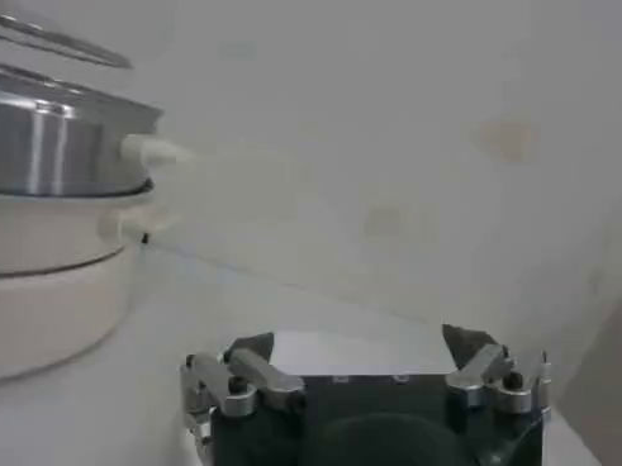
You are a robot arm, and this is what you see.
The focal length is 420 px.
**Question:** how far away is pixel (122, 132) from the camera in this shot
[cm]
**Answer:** About 34 centimetres.

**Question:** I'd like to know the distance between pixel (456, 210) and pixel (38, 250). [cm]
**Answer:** About 52 centimetres.

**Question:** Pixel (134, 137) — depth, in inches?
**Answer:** About 14 inches.

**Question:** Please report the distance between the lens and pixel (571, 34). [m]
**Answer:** About 0.56 metres.

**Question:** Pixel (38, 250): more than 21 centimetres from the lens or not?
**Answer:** Yes.

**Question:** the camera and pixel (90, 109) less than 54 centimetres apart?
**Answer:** Yes.

